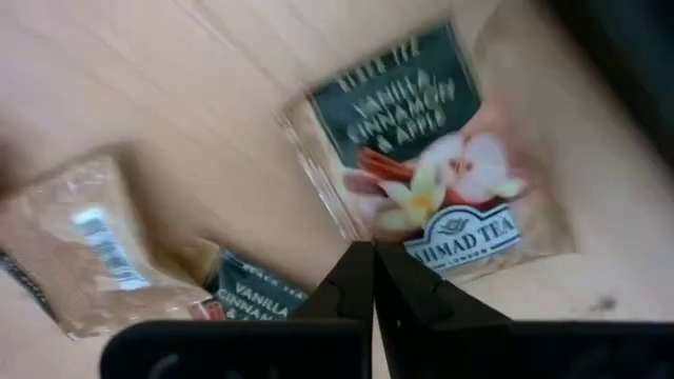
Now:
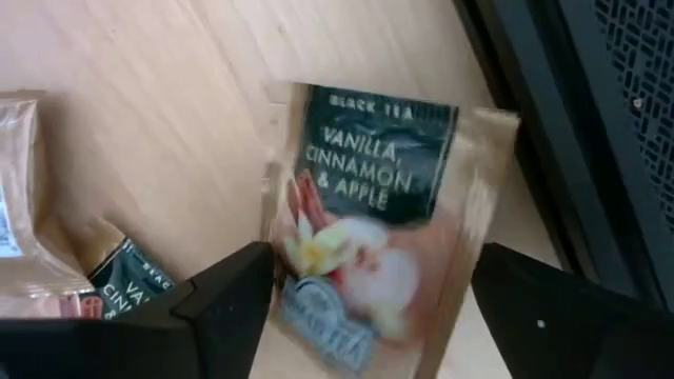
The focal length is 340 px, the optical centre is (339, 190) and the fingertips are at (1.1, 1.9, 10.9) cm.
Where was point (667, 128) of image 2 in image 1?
out of view
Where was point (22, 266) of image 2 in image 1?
[151, 291]
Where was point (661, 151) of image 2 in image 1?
out of view
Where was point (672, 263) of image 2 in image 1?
out of view
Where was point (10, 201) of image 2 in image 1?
[123, 244]
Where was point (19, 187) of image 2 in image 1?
[124, 232]
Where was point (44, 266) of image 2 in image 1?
[167, 288]
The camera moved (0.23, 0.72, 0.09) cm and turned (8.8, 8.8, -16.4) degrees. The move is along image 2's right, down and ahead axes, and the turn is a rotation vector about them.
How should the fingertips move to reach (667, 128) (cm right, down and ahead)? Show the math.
Match in image 1: out of view, so can't triangulate
Depth by eye ≈ 9.0 cm
Right of the camera = (x − centre x) × depth ÷ focal length = (667 − 339) × 9.0 ÷ 340 = 8.7 cm
Down from the camera = (y − centre y) × depth ÷ focal length = (128 − 190) × 9.0 ÷ 340 = -1.6 cm
From the fingertips = (right, down, depth) − fingertips = (8.7, -1.6, 9.0) − (1.1, 1.9, 10.9) = (7.6, -3.5, -1.9) cm
Between the fingers? no
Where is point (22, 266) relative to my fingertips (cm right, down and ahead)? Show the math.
Match in image 1: (151, 291)
Lens distortion: small
With the camera's turn undone = (151, 291) rotated by (-8.8, -8.8, 16.4) degrees = (30, 289)
Parallax in y = 289 − 266 = 23 px
Pixels from centre = 289 − 190 = 99 px
Depth = (focal length × move down − pixels from centre × move ahead) ÷ parallax = (340 × 0.72 − 99 × 0.09) ÷ 23 = (244.8 − 8.91) ÷ 23 = 235.89 ÷ 23 = 10.3 cm
Right of the camera = (x − centre x) × depth ÷ focal length = (22 − 339) × 10.3 ÷ 340 = -9.6 cm
Down from the camera = (y − centre y) × depth ÷ focal length = (266 − 190) × 10.3 ÷ 340 = 2.3 cm
From the fingertips = (right, down, depth) − fingertips = (-9.6, 2.3, 10.3) − (1.1, 1.9, 10.9) = (-10.7, 0.4, -0.6) cm
Between the fingers? no
